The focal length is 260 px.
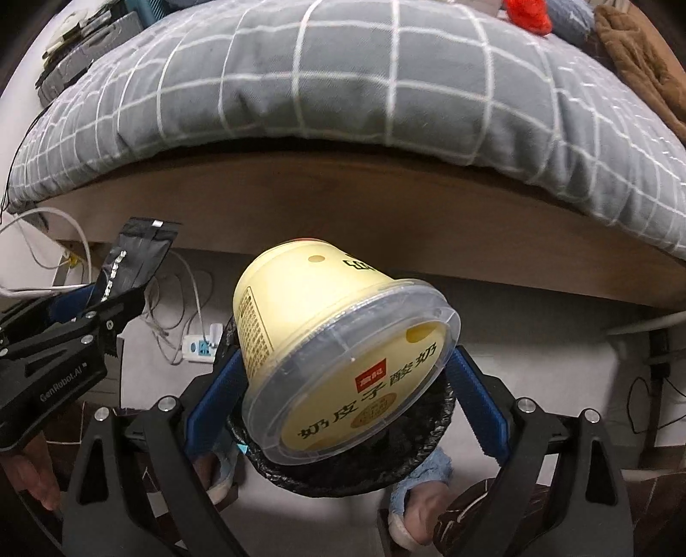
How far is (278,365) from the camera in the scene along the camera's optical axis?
6.6 centimetres

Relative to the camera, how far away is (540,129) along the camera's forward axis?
0.100 metres

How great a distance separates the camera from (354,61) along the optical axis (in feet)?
0.320

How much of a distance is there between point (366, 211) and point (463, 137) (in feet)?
0.382

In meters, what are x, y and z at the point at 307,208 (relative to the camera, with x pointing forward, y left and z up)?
(0.225, 0.037, 0.063)

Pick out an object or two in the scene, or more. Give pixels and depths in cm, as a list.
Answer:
- power strip [199, 344]: 50.9 cm
- pale yellow yogurt tub [338, 355]: 6.8 cm

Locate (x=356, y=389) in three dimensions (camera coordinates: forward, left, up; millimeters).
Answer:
(82, -2, -36)

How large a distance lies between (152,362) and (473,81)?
774mm

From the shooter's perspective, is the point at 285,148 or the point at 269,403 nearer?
the point at 269,403

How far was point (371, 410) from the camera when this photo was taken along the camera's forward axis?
10.0cm

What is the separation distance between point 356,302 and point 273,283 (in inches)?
1.43

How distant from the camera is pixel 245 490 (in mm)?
417

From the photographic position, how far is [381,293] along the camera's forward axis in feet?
0.243

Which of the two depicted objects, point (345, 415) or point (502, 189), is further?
point (502, 189)

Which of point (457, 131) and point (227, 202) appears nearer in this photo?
point (457, 131)

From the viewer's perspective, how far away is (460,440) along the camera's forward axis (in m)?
0.455

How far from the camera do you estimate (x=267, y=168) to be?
0.592 feet

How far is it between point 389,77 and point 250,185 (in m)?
0.144
